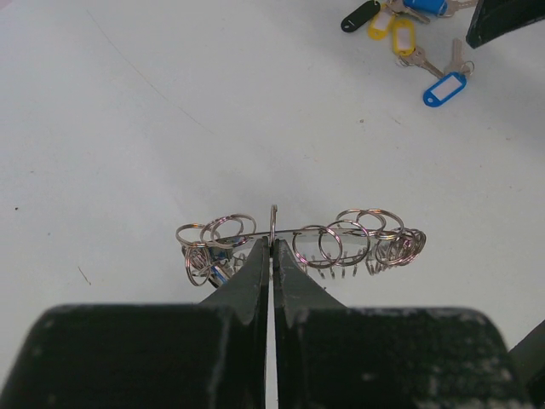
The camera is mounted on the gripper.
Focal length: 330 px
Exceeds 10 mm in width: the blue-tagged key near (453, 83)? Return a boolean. true
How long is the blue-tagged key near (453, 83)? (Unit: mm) It comes to about 52 mm.
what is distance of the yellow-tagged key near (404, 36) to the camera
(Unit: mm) It's about 363 mm away.
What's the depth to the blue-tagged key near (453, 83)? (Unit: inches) The camera is 13.7 in from the blue-tagged key near (453, 83).
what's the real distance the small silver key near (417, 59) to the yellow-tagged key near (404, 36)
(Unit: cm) About 3.2 cm, straight-line.
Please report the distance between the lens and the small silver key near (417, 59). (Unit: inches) Close to 14.0 in.
